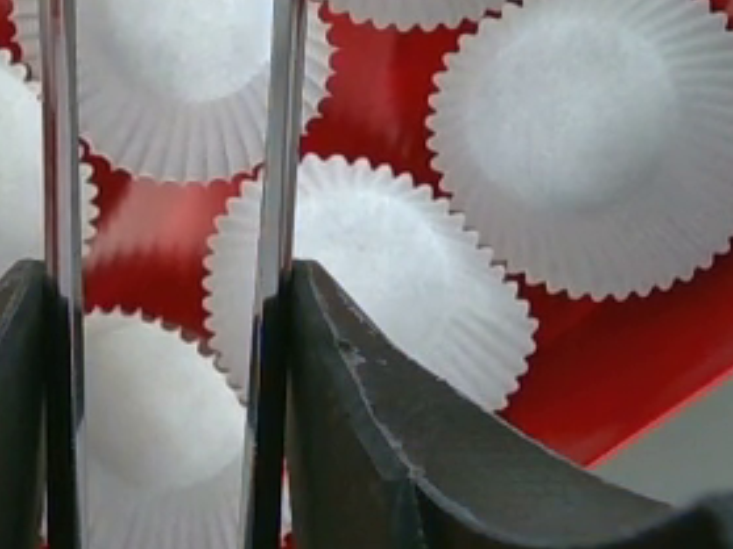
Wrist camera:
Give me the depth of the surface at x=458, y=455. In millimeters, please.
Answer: Its depth is about 85mm.
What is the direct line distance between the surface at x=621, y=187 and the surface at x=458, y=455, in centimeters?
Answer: Around 16.2cm.
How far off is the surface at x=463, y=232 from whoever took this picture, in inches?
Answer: About 9.3in from the camera.
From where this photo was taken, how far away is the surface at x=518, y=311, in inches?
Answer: Approximately 9.6in.
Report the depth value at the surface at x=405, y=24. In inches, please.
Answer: Roughly 8.7in from the viewpoint.
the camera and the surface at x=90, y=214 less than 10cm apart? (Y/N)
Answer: N
